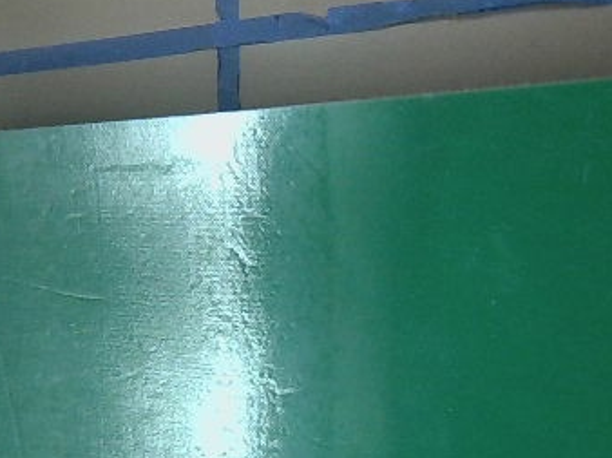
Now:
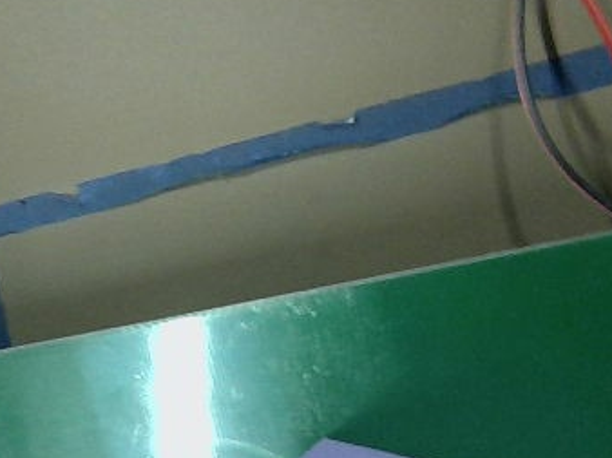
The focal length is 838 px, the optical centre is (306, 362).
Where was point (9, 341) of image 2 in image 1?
hidden
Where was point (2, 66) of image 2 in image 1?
out of view
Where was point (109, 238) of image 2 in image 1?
[346, 57]
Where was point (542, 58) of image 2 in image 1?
out of view
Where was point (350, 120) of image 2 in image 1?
out of view
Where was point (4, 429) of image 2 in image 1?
[288, 167]
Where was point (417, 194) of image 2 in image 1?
out of view
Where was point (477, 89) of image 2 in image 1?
out of view
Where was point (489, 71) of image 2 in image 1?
out of view
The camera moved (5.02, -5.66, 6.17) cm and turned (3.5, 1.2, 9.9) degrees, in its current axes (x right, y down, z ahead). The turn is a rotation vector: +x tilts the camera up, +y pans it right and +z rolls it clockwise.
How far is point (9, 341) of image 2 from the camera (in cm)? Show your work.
In image 1: hidden, so can't triangulate
Estimated depth ≈ 27.3 cm
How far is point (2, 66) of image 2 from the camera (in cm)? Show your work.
In image 1: out of view, so can't triangulate
Estimated depth ≈ 25.9 cm
